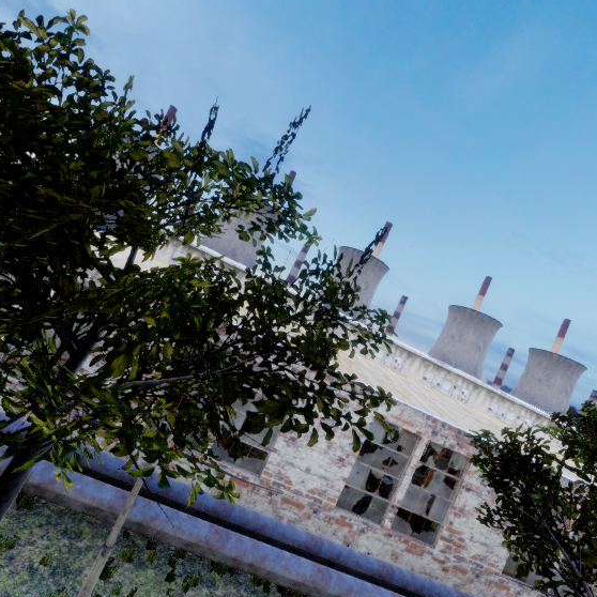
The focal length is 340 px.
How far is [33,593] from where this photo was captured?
5.84 m

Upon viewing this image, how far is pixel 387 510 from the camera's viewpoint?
35.6 feet

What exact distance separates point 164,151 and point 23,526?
25.2 ft

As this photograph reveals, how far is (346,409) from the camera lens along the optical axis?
1067 centimetres

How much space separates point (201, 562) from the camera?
26.0 feet

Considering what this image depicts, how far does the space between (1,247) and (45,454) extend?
5.64ft

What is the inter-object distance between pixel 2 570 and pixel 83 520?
174 cm

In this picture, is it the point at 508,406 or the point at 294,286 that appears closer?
the point at 294,286

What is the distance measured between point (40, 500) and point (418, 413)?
10097 mm

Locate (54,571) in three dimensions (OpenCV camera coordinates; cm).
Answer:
(-438, 493, 632)

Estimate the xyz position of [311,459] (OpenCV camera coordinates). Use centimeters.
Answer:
(44, 499, 1054)

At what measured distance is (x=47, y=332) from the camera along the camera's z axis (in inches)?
660

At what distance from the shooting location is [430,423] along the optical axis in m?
10.9

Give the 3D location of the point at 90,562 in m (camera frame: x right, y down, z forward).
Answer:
(-4.02, 5.13, 6.79)

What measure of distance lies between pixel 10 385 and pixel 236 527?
24.1ft

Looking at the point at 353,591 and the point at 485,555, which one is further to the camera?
the point at 485,555

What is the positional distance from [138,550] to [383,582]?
19.1 ft

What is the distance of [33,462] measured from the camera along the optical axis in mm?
2863

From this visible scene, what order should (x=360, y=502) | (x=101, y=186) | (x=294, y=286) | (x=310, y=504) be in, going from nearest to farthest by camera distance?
1. (x=101, y=186)
2. (x=294, y=286)
3. (x=310, y=504)
4. (x=360, y=502)

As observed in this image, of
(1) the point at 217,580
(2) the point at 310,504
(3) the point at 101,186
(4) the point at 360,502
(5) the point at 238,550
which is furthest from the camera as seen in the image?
(4) the point at 360,502

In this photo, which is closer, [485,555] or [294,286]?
[294,286]

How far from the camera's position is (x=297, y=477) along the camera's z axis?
10482mm

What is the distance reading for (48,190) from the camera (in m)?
1.84
